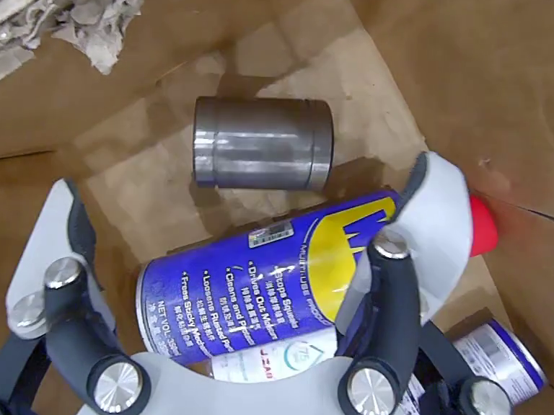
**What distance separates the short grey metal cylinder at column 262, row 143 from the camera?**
The camera is separated from the short grey metal cylinder at column 262, row 143 by 17.7 cm.

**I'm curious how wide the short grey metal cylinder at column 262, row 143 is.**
The true width of the short grey metal cylinder at column 262, row 143 is 4.9 cm.

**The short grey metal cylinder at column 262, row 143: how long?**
The span of the short grey metal cylinder at column 262, row 143 along its longest direction is 7.2 cm.

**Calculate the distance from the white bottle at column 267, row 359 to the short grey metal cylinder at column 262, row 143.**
Measured point to point, the white bottle at column 267, row 359 and the short grey metal cylinder at column 262, row 143 are 12.9 cm apart.

